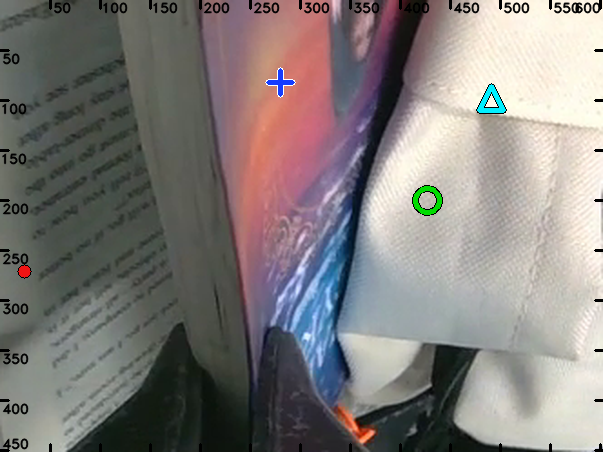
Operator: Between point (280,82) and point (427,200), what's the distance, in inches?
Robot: 2.7 inches.
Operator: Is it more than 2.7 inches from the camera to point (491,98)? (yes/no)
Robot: Yes.
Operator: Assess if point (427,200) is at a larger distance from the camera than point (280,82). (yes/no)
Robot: Yes.
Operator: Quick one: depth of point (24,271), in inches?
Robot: 6.0 inches.
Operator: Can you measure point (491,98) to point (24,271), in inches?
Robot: 4.0 inches.
